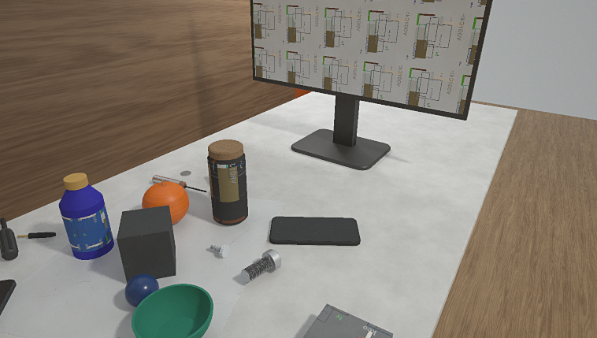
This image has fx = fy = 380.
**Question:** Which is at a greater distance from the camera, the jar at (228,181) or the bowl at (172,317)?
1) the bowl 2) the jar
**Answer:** 2

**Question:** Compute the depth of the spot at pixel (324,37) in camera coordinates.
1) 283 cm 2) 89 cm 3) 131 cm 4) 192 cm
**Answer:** 2

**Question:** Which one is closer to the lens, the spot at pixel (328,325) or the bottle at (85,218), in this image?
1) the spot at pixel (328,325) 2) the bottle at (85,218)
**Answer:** 1

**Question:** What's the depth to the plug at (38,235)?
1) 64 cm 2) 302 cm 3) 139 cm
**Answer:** 1

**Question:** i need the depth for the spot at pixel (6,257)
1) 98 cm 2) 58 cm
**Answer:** 2

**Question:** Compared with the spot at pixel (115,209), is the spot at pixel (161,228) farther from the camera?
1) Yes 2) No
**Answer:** 2

